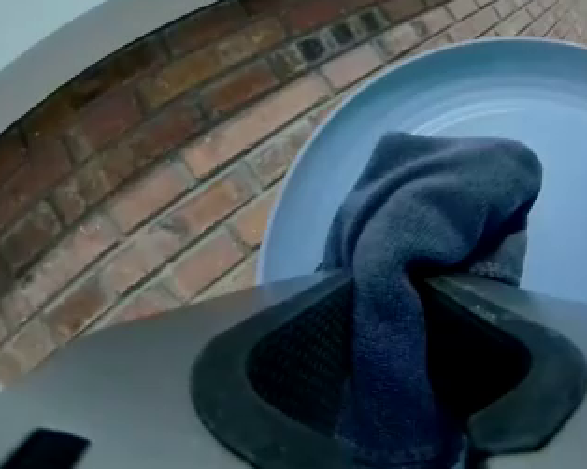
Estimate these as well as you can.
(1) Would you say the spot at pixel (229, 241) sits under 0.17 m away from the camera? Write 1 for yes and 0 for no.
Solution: 0
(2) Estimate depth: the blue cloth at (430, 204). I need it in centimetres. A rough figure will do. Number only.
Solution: 9
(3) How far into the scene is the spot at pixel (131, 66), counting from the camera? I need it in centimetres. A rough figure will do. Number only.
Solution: 35
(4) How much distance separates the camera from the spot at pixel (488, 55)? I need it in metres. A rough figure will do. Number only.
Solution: 0.11
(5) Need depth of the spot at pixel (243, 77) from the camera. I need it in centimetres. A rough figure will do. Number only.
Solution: 38
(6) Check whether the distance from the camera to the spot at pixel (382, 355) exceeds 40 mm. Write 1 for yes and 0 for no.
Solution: 1
